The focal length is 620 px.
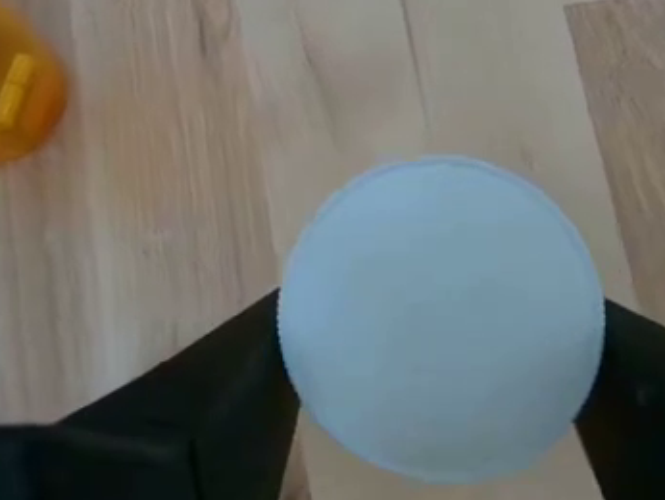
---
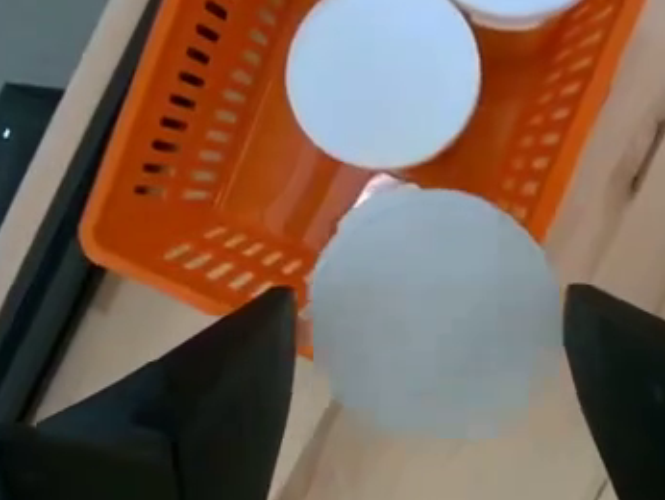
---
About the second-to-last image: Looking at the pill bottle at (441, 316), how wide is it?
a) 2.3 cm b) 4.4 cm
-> b
